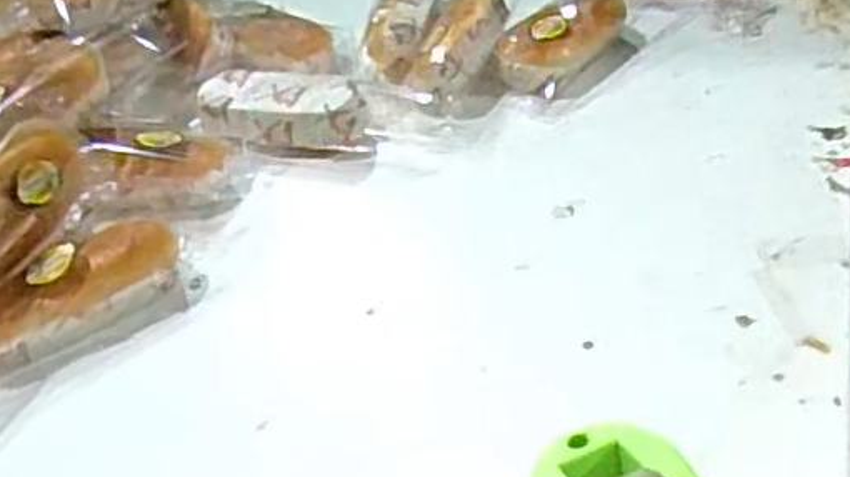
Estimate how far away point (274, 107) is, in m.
0.773
